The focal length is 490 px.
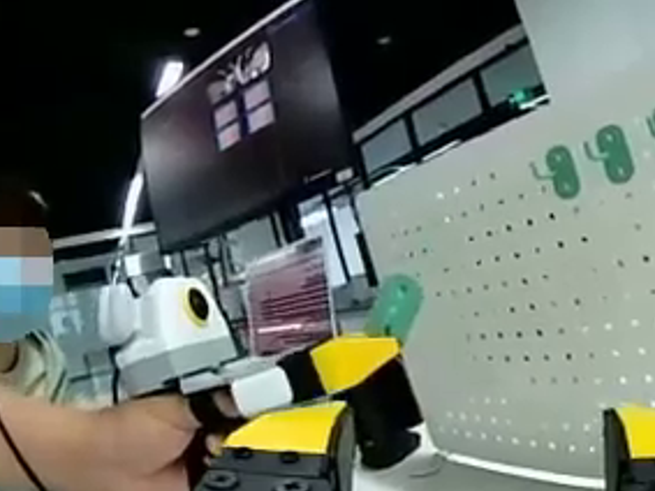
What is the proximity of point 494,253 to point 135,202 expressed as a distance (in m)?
5.374

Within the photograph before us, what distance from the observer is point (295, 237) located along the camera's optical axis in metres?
1.047

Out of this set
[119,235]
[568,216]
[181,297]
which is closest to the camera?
[181,297]

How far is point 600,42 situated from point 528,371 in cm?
270.5

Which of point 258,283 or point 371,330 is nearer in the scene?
point 371,330

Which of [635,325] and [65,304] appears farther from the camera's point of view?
[65,304]

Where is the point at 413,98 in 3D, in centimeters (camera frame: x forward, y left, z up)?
(459.5, -81.2, 143.7)

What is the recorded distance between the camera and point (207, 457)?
0.290 metres

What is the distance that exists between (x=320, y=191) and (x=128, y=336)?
54.6 centimetres

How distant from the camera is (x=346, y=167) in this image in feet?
2.515

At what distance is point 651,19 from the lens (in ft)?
7.041

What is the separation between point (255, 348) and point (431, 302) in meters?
0.665

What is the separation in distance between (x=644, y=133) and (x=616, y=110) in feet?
0.093

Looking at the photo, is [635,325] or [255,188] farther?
[255,188]

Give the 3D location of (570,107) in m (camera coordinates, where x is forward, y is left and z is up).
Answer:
(0.337, -0.187, 0.107)

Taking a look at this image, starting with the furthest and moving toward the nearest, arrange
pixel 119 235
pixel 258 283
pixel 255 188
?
pixel 119 235 → pixel 258 283 → pixel 255 188

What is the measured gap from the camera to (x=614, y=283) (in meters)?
0.340

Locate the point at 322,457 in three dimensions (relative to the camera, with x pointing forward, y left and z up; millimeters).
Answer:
(89, 3, -41)

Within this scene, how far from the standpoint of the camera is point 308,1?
788mm

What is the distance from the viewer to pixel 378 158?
17.345 feet

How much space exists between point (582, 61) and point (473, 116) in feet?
5.435

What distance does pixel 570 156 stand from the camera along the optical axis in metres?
0.348

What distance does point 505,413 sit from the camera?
1.601 ft
